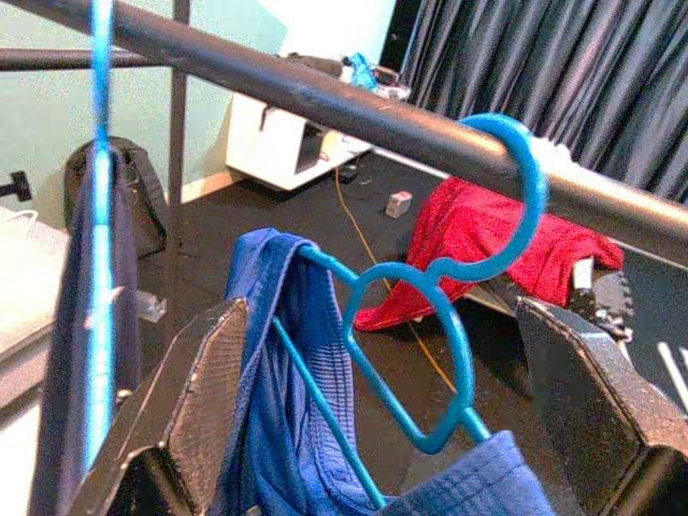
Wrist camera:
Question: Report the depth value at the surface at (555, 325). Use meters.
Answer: That's 0.09 meters.

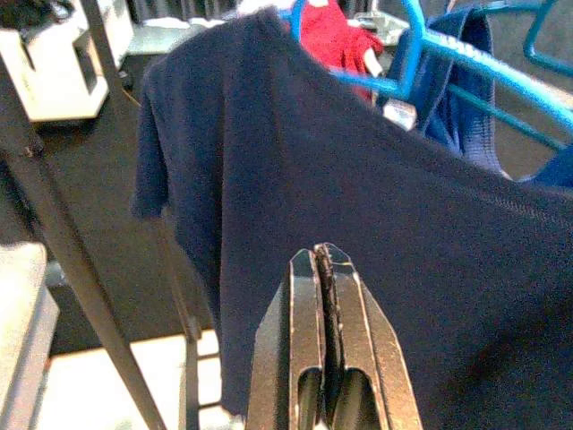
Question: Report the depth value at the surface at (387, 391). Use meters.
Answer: That's 0.07 meters.

